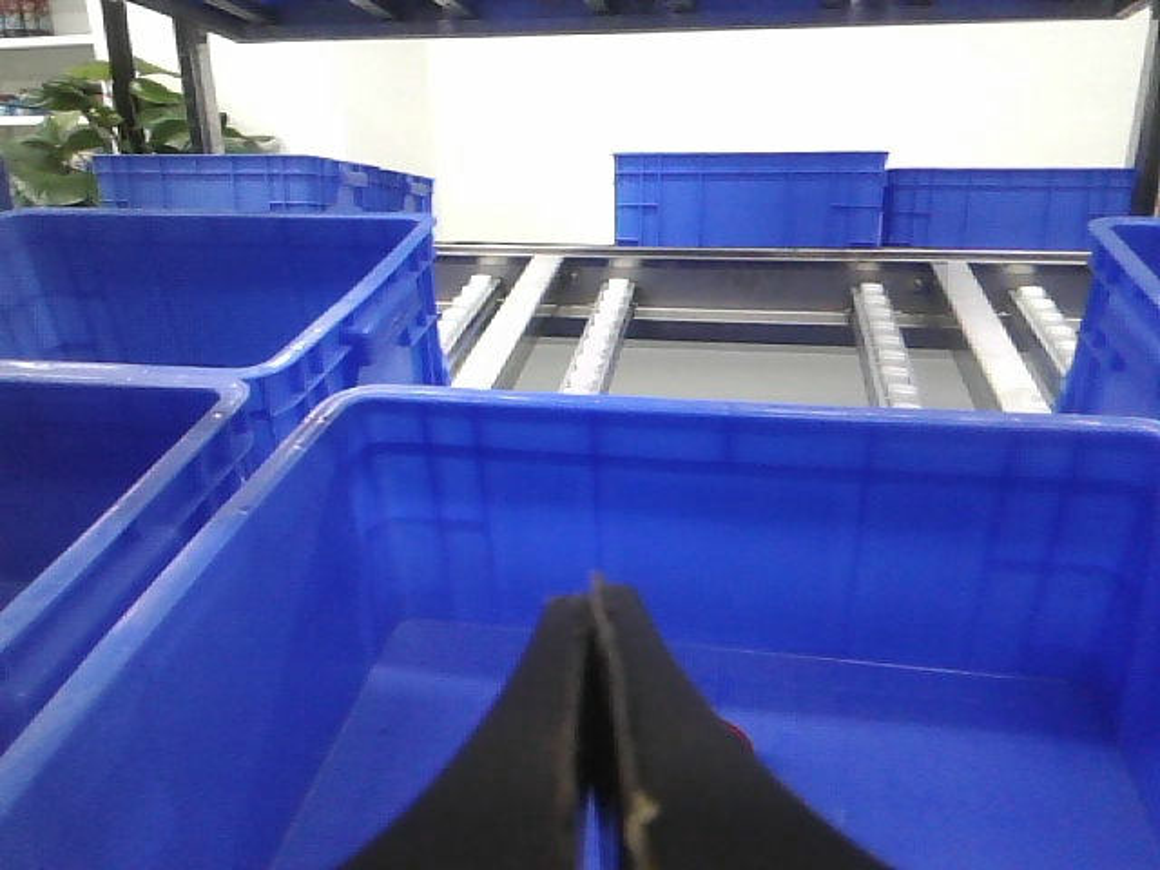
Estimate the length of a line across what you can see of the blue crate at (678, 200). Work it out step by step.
Real size ≈ 41.9 cm
Opposite edges: (617, 200), (881, 200)
Apparent size = 881 − 617 = 264 px
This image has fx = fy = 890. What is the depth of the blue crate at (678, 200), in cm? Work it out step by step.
Distance from the camera = focal length × real size ÷ apparent size = 890 × 41.9 ÷ 264 = 141.3 cm
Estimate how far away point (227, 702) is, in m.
0.38
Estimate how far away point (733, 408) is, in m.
0.45
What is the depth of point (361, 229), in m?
0.79
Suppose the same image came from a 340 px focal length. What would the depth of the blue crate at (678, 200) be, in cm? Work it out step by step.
Distance from the camera = focal length × real size ÷ apparent size = 340 × 41.9 ÷ 264 = 54.0 cm
